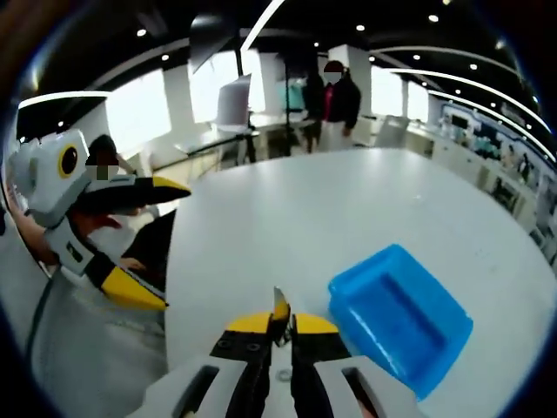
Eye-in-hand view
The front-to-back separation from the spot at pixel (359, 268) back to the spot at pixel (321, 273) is 5.9 cm.
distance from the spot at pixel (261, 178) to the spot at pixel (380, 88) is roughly 471.4 cm
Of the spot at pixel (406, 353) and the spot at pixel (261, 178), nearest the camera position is the spot at pixel (406, 353).
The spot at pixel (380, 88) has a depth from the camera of 310.2 cm.
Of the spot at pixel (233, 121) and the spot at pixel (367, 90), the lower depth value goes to the spot at pixel (233, 121).
